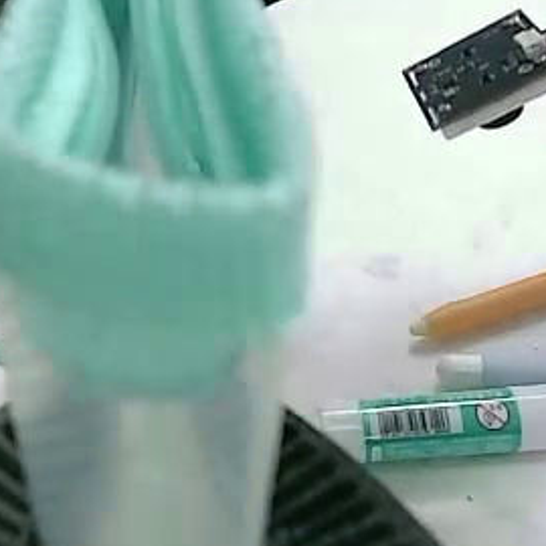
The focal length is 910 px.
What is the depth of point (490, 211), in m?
0.376
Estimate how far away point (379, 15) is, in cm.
52.8
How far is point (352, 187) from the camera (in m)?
0.399
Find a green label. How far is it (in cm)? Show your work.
Pixel: (445, 425)
Edges: (363, 432), (518, 419)
Apparent size = sqrt((518 - 363)^2 + (432 - 419)^2) = 156 px
Real size: about 4.7 cm
Depth = focal length * real size / apparent size = 910 * 4.7 / 156 = 27.4 cm
